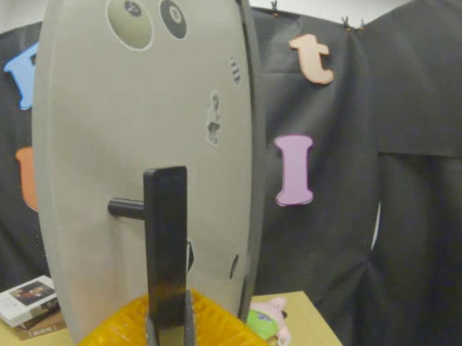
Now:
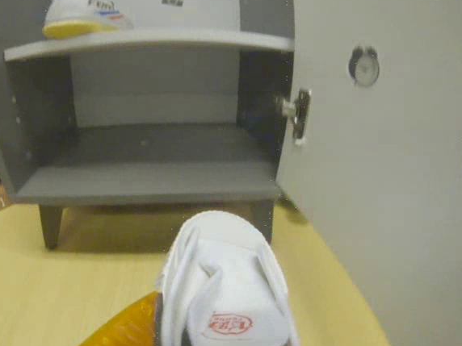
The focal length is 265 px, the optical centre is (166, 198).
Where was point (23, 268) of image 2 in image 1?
out of view
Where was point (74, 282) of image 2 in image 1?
out of view
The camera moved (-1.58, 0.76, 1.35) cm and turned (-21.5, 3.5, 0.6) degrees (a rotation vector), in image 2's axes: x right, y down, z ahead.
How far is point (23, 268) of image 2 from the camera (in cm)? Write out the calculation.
Same point in image 1: out of view, so can't triangulate
Estimated depth ≈ 35.7 cm
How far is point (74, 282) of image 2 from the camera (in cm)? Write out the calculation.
Same point in image 1: out of view, so can't triangulate
Estimated depth ≈ 33.9 cm
